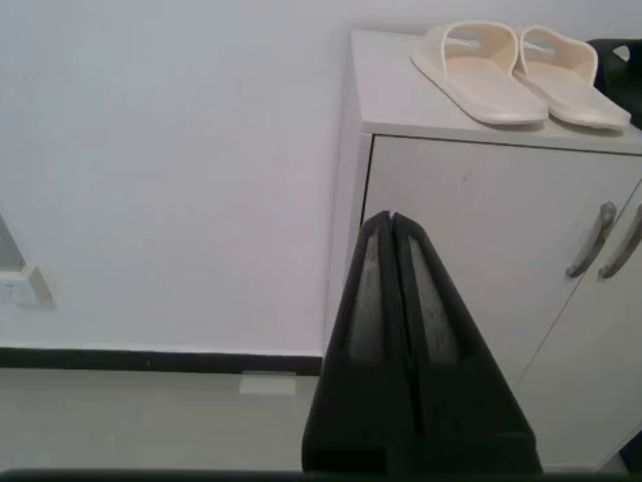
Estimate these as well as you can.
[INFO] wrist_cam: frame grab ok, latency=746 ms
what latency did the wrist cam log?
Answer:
The wrist cam logged a latency of 746 ms.
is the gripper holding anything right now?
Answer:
No, it's empty.
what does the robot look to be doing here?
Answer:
No clear task is visible; the gripper is just pointed toward a white cabinet with slippers on top.
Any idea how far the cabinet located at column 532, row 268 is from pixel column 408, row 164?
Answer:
17.6 cm
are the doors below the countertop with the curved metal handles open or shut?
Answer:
Shut.
